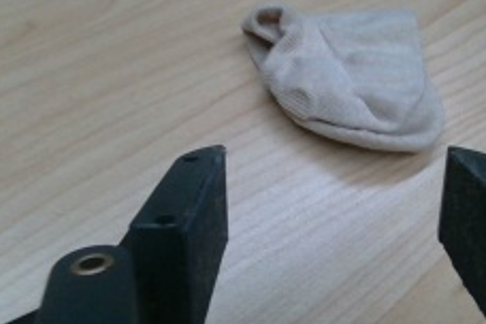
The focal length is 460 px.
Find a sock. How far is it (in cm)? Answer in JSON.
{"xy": [337, 60], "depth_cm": 20.9}
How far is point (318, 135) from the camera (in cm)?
20.3
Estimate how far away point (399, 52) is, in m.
0.211
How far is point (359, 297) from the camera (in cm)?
16.1
